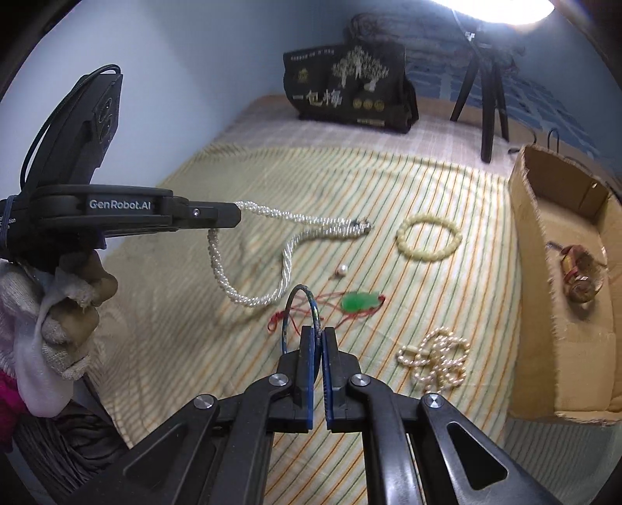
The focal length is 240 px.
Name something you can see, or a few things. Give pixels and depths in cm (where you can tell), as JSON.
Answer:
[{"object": "ring light tripod", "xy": [490, 113]}, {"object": "thin dark bangle", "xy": [297, 307]}, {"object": "cream bead bracelet", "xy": [428, 237]}, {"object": "open cardboard box", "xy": [533, 249]}, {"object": "loose pearl", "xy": [342, 270], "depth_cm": 20.6}, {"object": "necklace", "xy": [288, 249]}]

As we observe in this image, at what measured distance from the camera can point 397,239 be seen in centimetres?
20.5

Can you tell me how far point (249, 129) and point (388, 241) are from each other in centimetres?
41.4

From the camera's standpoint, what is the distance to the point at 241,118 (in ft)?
1.620

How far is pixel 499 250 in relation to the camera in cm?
17.3

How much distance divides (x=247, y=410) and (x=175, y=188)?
43.4 centimetres

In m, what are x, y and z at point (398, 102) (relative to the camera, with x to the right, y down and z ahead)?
(0.124, -0.243, 0.267)

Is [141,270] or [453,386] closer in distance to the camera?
[453,386]

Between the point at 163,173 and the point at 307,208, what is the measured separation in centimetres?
36.6

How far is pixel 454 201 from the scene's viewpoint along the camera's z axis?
8.42 inches

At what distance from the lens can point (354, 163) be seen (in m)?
0.283

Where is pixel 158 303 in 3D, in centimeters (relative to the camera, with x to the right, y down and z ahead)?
(-18.9, 4.1, 24.7)

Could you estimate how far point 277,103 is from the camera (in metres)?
0.485

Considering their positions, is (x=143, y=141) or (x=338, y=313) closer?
(x=338, y=313)

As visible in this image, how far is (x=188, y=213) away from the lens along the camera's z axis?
0.133m

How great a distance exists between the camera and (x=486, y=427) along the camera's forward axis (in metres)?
0.108

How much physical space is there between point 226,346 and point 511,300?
0.834ft

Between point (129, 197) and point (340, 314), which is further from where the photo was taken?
point (340, 314)
